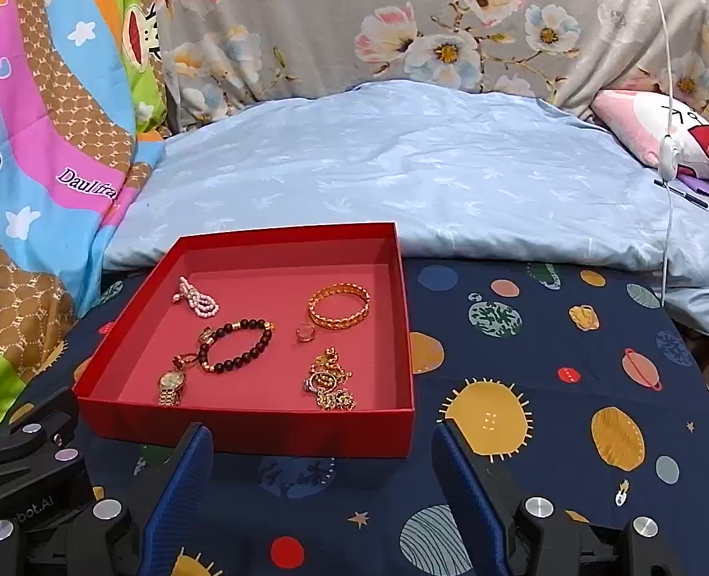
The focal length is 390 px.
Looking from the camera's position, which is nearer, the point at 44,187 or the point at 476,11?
the point at 44,187

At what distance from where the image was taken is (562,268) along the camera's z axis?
1.389 feet

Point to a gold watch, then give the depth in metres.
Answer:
[172,383], 0.278 metres

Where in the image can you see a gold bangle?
(338,302)

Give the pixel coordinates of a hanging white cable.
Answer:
[669,153]

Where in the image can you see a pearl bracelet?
(196, 297)

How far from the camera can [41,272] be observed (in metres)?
0.382

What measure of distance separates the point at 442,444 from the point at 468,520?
0.024 m

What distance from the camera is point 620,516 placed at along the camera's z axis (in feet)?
0.595

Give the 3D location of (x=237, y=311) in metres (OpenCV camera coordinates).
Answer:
(-0.114, 0.022, 0.375)

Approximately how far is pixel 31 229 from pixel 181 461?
525 millimetres

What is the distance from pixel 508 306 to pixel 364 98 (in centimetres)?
87.0

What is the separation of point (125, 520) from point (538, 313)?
373 millimetres

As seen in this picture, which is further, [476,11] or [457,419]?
[476,11]

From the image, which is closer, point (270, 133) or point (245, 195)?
point (245, 195)

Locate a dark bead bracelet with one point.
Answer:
(234, 346)

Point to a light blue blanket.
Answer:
(416,181)

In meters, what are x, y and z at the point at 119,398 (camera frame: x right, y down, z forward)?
(-0.197, 0.090, 0.282)

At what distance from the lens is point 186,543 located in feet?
0.612

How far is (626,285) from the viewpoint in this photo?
0.397 meters

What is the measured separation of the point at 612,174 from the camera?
0.650 meters

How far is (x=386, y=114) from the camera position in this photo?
3.058 ft

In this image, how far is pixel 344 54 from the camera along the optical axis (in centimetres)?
99.3
